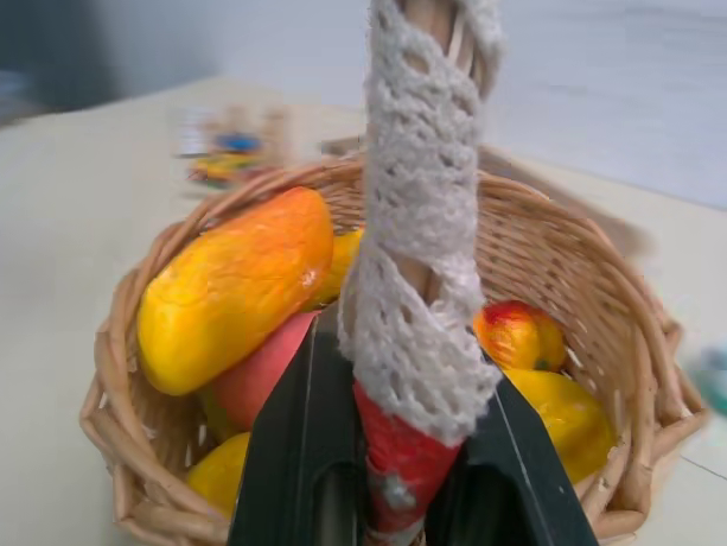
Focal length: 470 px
The depth of pixel (438, 528) is 6.4 centimeters.
Of pixel (555, 342) and pixel (561, 401), the shallower in depth is pixel (561, 401).
From the camera's viewpoint, the farther of pixel (378, 215) and pixel (234, 226) is pixel (234, 226).
Looking through the camera, pixel (669, 423) is about 14.8 centimeters away.
From the lens, pixel (370, 118) is about 6.3 centimeters away.
From pixel (438, 528) to pixel (234, 226) it is 15.3 centimeters.
